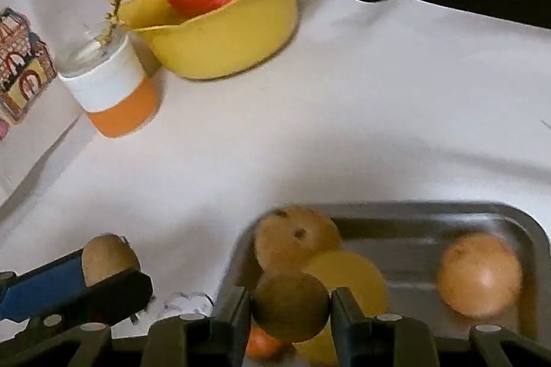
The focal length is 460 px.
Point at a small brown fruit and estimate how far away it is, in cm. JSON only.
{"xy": [292, 307], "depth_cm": 13.7}
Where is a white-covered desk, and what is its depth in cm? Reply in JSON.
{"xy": [345, 111], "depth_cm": 39.8}
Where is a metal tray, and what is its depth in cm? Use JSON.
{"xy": [538, 239], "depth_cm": 24.3}
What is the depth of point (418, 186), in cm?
32.0
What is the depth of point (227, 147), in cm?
40.9
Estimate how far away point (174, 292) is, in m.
0.316
